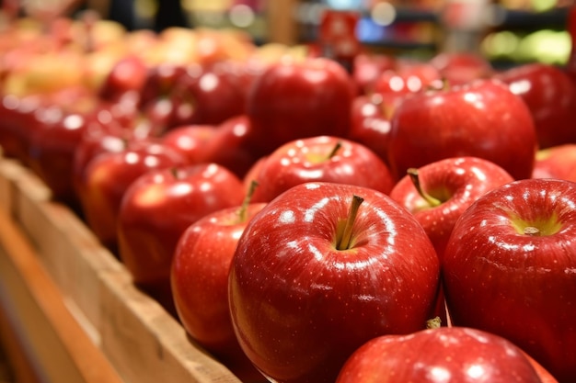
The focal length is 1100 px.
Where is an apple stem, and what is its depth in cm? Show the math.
Location: (348, 224)
Opposite edges: (339, 249), (358, 197)
Span in pixels = √((358 − 339)² + (249 − 197)²) = 55 px
True span ≈ 2.3 cm
Depth = focal length × true span / span in pixels = 1100 × 2.3 / 55 = 46.0 cm
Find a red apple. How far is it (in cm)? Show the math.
Location: (168, 219)
Opposite edges: (128, 270), (211, 163)
Span in pixels = √((211 − 128)² + (270 − 163)²) = 135 px
True span ≈ 7.7 cm
Depth = focal length × true span / span in pixels = 1100 × 7.7 / 135 = 62.7 cm
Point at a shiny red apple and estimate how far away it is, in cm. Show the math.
Location: (464, 129)
Opposite edges: (390, 130), (534, 127)
Span in pixels = √((534 − 390)² + (130 − 127)²) = 144 px
True span ≈ 7.5 cm
Depth = focal length × true span / span in pixels = 1100 × 7.5 / 144 = 57.3 cm
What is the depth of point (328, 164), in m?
0.557
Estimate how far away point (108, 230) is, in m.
0.743
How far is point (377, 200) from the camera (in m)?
0.473
